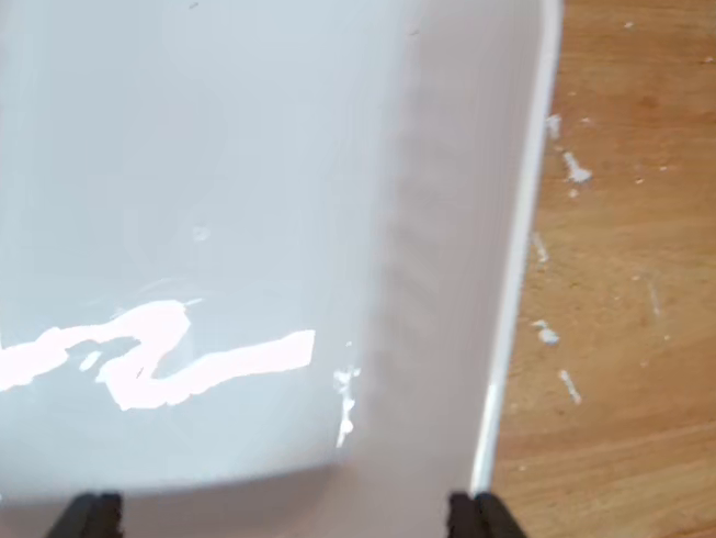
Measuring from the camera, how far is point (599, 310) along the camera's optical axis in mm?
335

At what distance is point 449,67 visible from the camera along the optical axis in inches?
9.15

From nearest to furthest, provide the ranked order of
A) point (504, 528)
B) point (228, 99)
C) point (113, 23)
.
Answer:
point (504, 528) < point (113, 23) < point (228, 99)

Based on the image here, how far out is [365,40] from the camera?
0.247 metres

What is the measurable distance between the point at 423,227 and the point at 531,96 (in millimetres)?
60

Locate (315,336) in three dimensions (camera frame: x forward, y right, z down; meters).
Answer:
(0.277, -0.017, 0.021)

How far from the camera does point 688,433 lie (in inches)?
14.95

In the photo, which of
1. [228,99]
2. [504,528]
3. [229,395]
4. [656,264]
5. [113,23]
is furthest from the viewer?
[656,264]

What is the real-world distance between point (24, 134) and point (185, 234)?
2.37 inches

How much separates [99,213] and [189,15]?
0.066 m

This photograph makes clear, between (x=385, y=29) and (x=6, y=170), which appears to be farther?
(x=385, y=29)

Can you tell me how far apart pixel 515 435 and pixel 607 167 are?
11.1 centimetres

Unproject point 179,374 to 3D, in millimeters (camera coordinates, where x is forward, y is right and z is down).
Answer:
(259, -62, 32)

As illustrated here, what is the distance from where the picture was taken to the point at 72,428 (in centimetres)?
25.0

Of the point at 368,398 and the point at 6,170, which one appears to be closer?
the point at 6,170

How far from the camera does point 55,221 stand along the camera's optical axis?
225mm

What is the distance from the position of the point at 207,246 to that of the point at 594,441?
20.1 cm

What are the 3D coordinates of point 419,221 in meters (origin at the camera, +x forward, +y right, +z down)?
(0.252, 0.020, -0.017)

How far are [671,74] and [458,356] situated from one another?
0.159 m

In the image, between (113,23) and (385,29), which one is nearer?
(113,23)

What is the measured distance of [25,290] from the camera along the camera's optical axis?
0.749ft

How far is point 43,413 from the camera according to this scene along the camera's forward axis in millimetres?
244

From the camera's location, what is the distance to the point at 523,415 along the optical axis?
335 mm
